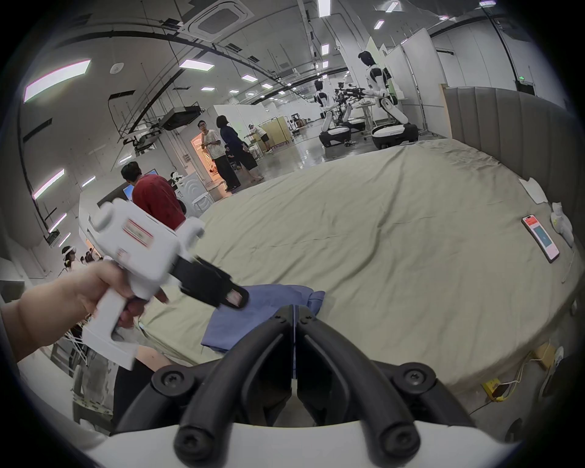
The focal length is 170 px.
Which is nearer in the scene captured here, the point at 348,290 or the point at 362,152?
the point at 348,290

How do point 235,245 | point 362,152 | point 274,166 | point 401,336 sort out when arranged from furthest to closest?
point 274,166 > point 362,152 > point 235,245 > point 401,336

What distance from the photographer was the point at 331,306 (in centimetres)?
30.6

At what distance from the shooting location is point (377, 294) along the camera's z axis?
0.283 metres

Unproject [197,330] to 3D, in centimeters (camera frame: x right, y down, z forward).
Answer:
(-24.5, 25.0, 36.3)

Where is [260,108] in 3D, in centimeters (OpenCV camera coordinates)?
(-147.7, -574.4, 655.0)

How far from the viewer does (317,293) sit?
0.308 meters

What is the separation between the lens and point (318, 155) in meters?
3.402

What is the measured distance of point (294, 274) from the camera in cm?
40.6

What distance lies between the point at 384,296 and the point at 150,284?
35.7cm

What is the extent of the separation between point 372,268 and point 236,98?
31.890 ft

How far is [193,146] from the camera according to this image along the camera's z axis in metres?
6.575

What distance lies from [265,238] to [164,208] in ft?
4.158

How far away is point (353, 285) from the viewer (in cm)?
32.0

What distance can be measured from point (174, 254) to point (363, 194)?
0.584 metres

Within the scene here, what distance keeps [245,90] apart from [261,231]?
925.0cm

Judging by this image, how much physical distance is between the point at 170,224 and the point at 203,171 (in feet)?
24.322

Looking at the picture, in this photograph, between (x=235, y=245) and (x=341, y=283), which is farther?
(x=235, y=245)

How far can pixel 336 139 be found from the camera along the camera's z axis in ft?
11.142

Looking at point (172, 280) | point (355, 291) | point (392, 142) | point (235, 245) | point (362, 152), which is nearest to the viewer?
point (172, 280)

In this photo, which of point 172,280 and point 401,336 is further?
point 401,336

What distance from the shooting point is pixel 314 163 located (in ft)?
9.874

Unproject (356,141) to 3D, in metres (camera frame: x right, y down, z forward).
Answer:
(1.403, -2.014, 3.257)
